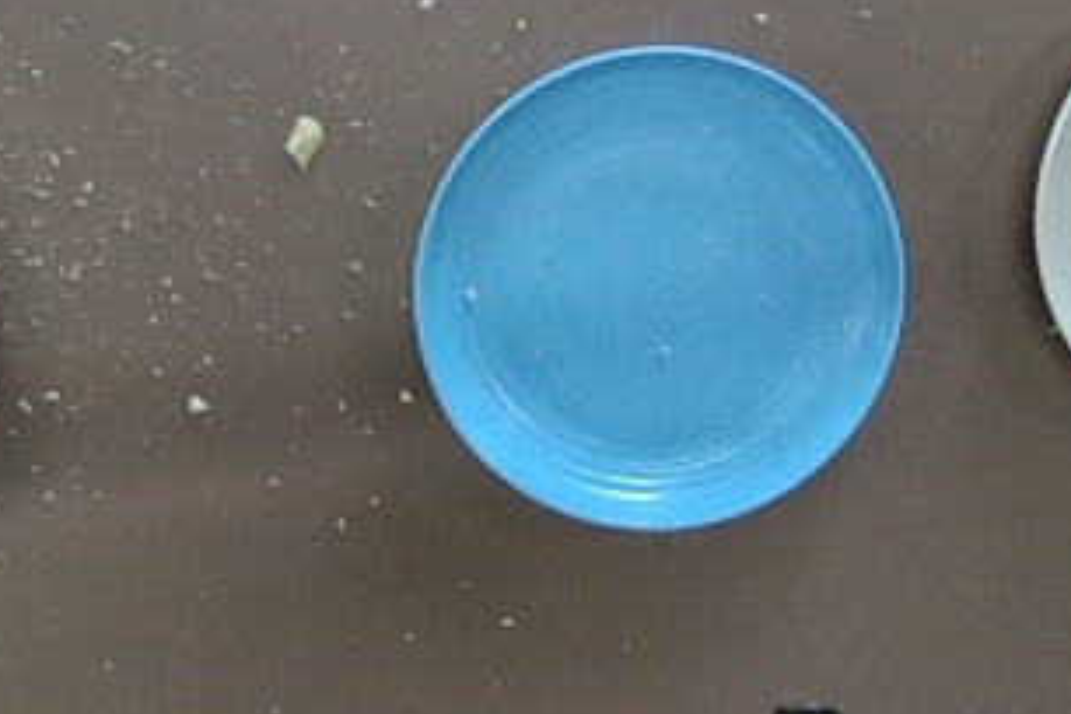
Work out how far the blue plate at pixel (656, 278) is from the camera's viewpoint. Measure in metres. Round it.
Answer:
0.56
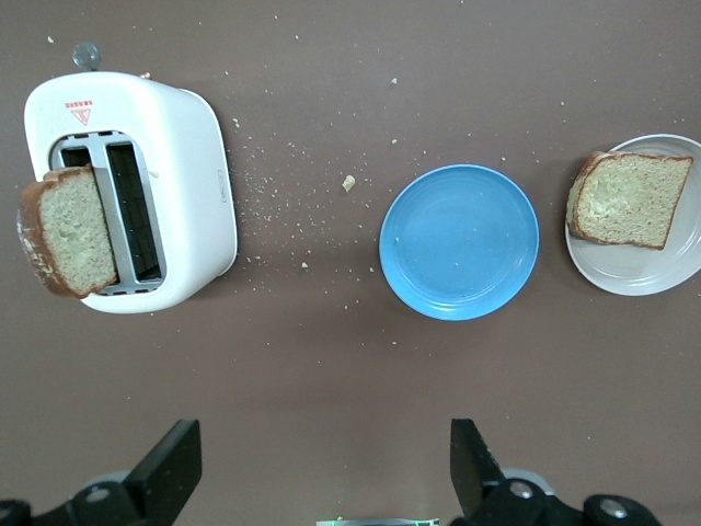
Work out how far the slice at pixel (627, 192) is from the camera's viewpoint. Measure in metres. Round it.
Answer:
0.50
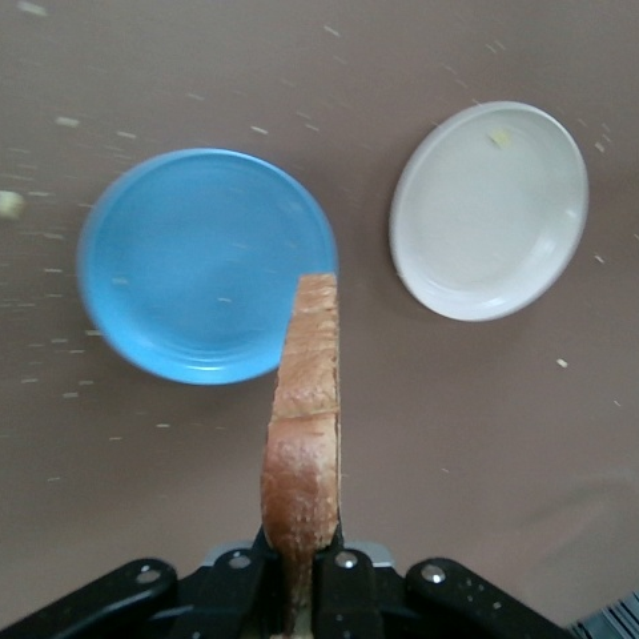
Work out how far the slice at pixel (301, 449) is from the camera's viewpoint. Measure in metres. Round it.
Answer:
0.11
